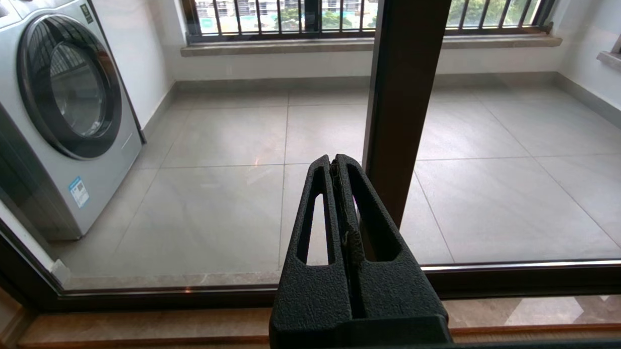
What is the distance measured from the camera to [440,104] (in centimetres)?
175.6

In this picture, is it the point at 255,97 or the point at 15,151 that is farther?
the point at 255,97

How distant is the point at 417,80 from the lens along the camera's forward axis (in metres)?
0.535

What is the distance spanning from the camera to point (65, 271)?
1.071m

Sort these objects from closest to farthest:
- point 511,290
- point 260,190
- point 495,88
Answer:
point 511,290 → point 260,190 → point 495,88

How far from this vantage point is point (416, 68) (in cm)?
52.2

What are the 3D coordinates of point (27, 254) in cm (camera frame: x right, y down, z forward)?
(-79.4, 22.4, 89.1)

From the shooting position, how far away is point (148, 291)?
0.986 m

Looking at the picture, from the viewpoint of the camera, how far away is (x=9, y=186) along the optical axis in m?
1.019

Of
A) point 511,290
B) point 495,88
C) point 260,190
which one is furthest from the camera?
point 495,88

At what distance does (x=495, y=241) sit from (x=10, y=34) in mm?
1664

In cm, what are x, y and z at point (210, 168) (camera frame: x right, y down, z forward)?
(-46.1, -2.9, 148.4)

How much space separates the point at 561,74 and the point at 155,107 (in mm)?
2395

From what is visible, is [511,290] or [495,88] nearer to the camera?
[511,290]

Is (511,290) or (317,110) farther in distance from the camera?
(317,110)

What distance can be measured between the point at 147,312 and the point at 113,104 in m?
0.828

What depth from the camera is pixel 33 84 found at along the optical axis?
0.931 metres

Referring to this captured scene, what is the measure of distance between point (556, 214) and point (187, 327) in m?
1.406

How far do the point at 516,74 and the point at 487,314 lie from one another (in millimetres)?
1628

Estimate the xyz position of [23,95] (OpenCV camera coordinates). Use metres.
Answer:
(-0.818, -0.227, 0.910)

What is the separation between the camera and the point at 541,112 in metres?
1.715

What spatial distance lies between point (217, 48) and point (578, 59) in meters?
2.147

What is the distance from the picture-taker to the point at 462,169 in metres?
1.428
